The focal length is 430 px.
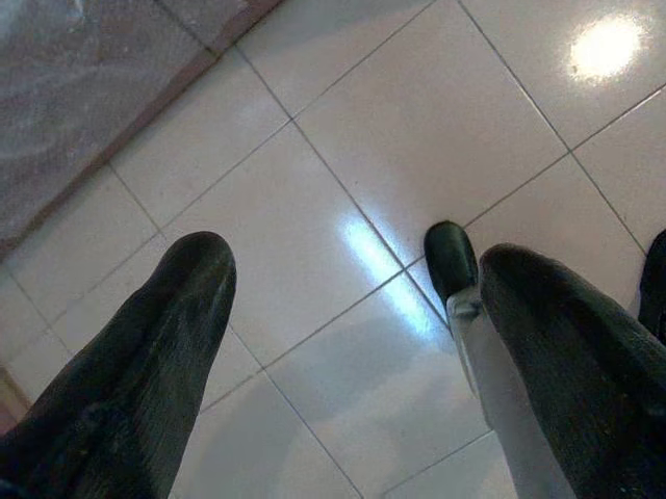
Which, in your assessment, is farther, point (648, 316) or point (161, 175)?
point (161, 175)

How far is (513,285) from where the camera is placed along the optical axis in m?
0.09

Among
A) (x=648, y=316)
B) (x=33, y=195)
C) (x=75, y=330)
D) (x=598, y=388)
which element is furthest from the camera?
(x=75, y=330)

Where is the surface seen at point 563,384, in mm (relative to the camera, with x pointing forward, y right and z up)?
(72, 39, -23)

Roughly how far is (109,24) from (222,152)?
0.25 m

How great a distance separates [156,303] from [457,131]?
1.998 feet

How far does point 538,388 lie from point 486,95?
60.1 centimetres

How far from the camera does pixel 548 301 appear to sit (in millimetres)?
76

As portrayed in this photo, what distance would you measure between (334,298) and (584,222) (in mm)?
391

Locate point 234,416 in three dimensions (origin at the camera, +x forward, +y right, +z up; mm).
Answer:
(748, -185, -302)

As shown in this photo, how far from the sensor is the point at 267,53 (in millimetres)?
649

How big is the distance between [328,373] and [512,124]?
1.580 feet

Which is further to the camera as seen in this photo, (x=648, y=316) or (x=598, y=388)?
(x=648, y=316)

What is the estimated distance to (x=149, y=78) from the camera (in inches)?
22.85

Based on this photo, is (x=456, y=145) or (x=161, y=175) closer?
(x=456, y=145)

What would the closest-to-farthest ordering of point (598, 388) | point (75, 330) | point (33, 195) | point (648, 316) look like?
point (598, 388) < point (648, 316) < point (33, 195) < point (75, 330)

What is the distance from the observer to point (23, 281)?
80.9cm

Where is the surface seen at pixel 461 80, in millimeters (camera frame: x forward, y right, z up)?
(604, 177, 241)

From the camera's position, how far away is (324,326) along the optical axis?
0.69 meters

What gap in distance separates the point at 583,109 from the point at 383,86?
282 mm

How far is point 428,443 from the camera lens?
0.68 meters

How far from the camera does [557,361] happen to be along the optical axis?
0.07 metres

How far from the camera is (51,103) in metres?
0.52
